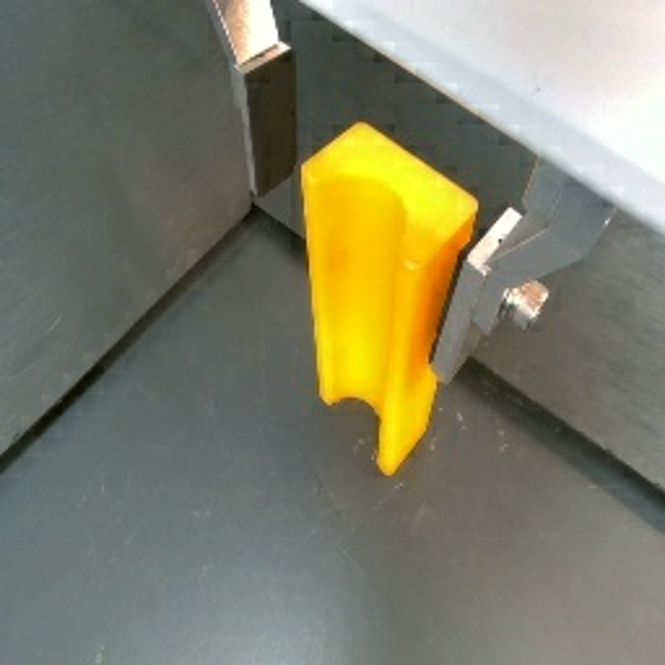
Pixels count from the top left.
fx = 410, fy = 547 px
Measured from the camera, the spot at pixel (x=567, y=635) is 15 centimetres away.
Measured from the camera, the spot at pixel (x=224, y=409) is 20 centimetres away.
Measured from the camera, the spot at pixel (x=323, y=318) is 16 centimetres away.
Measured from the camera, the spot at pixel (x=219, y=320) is 23 centimetres away.
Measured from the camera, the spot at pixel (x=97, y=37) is 21 centimetres away.
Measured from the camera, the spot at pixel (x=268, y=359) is 22 centimetres away.
